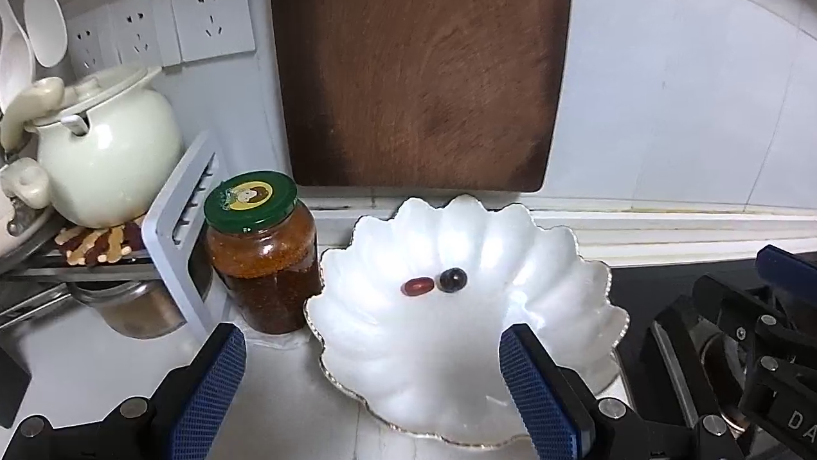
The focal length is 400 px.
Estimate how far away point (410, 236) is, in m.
0.432
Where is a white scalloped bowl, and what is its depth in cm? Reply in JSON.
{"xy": [544, 302], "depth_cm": 38.3}
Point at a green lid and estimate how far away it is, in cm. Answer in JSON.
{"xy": [252, 202], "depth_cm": 31.9}
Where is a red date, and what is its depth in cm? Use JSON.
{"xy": [417, 285], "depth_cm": 40.2}
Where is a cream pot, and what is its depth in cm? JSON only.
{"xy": [107, 154], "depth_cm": 27.9}
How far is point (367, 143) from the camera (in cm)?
38.6
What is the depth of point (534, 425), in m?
0.084
